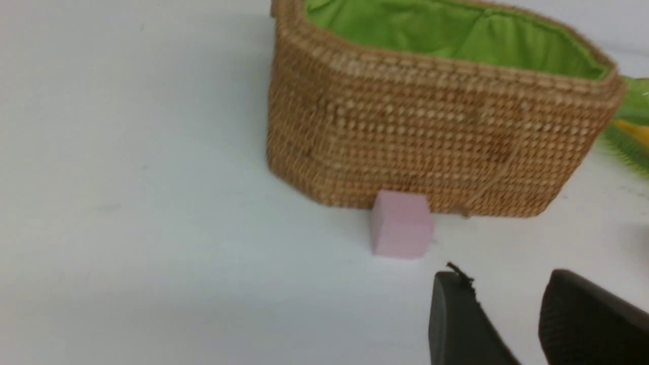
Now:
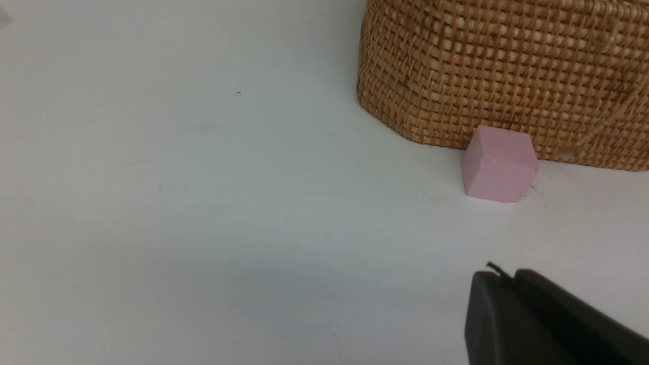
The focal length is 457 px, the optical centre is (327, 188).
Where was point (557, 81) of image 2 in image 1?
[445, 148]
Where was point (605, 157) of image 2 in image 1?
[497, 208]
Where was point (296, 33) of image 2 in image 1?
[209, 97]
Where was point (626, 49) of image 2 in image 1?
[500, 120]
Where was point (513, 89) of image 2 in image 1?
[407, 157]
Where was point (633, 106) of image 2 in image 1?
[514, 165]
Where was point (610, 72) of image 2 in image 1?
[489, 138]
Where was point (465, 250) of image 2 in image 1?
[371, 316]
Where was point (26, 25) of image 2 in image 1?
out of view
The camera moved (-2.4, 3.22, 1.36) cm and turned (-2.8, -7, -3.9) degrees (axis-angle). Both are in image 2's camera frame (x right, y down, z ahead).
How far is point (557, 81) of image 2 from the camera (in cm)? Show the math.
Match in image 1: (445, 148)
Lens distortion: small
With the camera's turn undone = (445, 148) rotated by (2.8, 7, 3.9) degrees = (511, 134)
Disparity in y = 134 - 81 = 53 px
Pixels from centre = 134 - 188 = -54 px
Depth = (focal length * move down - pixels from centre * move ahead) / disparity = (457 * 3.22 - (-54) * 1.36) / 53 = (1471.54 - (-73.44)) / 53 = 1544.98 / 53 = 29.2 cm
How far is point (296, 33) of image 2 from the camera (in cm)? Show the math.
Match in image 1: (209, 97)
Lens distortion: small
With the camera's turn undone = (209, 97) rotated by (2.8, 7, 3.9) degrees = (273, 70)
Disparity in y = 70 - 33 = 37 px
Pixels from centre = 70 - 188 = -118 px
Depth = (focal length * move down - pixels from centre * move ahead) / disparity = (457 * 3.22 - (-118) * 1.36) / 37 = (1471.54 - (-160.48)) / 37 = 1632.02 / 37 = 44.1 cm
